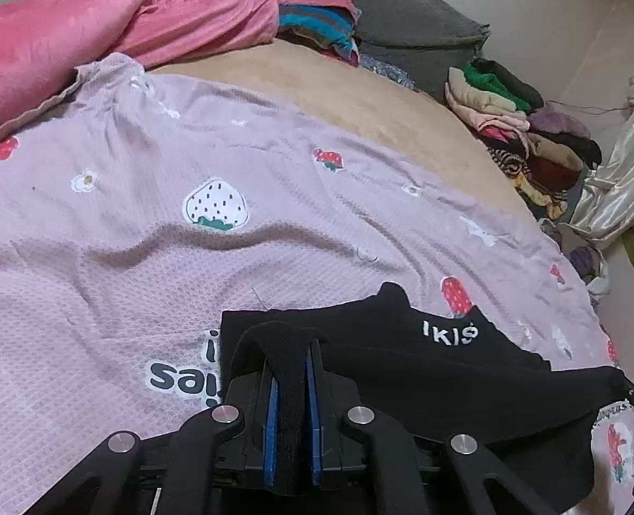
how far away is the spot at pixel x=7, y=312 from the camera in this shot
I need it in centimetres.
Around 14.5cm
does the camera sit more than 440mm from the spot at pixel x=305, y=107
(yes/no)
Yes
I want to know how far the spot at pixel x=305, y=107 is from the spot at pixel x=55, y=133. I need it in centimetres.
Around 50.5cm
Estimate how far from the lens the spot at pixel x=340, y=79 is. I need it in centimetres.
Around 103.6cm
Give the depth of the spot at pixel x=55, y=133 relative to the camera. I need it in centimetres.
Around 29.3cm
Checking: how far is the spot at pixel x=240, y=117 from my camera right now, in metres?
Around 0.453m
